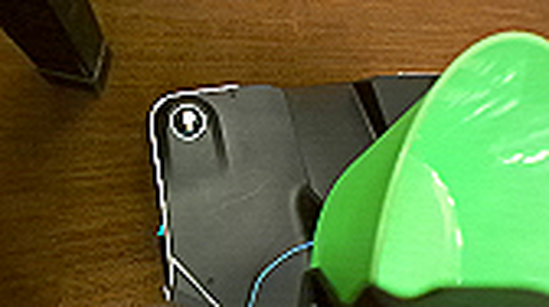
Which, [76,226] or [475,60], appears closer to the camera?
[475,60]

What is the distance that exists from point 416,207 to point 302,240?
30.2 centimetres

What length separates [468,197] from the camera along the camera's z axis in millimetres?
176

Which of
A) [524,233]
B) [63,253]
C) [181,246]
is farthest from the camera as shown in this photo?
[63,253]

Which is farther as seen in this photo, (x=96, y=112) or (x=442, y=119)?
(x=96, y=112)

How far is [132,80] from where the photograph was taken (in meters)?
0.71

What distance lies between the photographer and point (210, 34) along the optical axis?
82.4cm

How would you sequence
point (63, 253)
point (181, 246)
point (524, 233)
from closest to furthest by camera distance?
1. point (524, 233)
2. point (181, 246)
3. point (63, 253)

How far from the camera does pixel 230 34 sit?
83.8 centimetres

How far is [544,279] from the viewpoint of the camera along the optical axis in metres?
0.16

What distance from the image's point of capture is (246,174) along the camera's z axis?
18.44 inches

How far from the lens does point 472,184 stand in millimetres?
175

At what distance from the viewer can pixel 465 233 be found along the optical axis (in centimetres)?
17.6

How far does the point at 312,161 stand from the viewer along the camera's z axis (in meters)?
0.55

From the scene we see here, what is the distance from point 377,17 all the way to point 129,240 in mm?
943

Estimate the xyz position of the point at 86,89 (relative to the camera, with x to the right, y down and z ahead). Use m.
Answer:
(-0.466, -0.159, 0.735)

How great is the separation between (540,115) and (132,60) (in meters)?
0.79

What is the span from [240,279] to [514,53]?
0.39m

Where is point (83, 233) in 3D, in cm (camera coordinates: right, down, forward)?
(-39.8, 16.7, 61.7)

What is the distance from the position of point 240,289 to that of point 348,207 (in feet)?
1.10

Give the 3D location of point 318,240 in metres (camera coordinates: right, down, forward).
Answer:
(0.022, 0.043, 0.148)

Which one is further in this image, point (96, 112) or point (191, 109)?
point (96, 112)

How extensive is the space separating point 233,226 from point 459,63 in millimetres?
370
